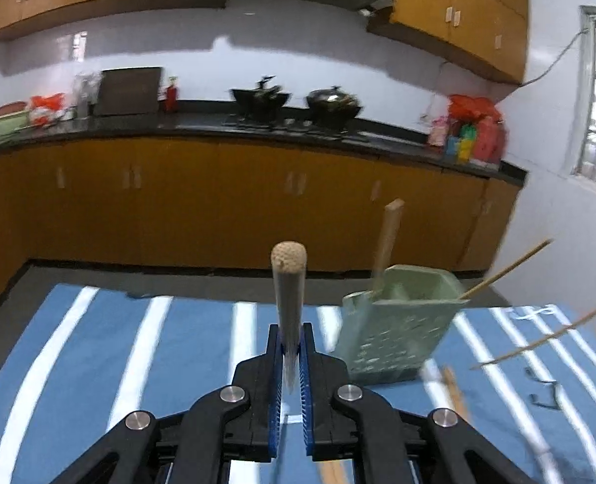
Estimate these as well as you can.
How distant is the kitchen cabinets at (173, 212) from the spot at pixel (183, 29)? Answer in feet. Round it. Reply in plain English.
Straight-line distance, the spot at pixel (183, 29) to the kitchen cabinets at (173, 212): 4 feet.

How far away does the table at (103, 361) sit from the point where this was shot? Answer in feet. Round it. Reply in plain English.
As far as I can tell, the table at (103, 361) is 1 foot from the camera.

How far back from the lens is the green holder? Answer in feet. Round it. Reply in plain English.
The estimated depth of the green holder from the camera is 1 foot.

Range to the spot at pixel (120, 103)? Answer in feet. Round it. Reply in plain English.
As far as I can tell, the spot at pixel (120, 103) is 5 feet from the camera.

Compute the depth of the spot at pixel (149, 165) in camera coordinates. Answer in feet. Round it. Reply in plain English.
The distance from the camera to the spot at pixel (149, 165) is 4 feet.

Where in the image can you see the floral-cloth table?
The camera can't see the floral-cloth table from here.

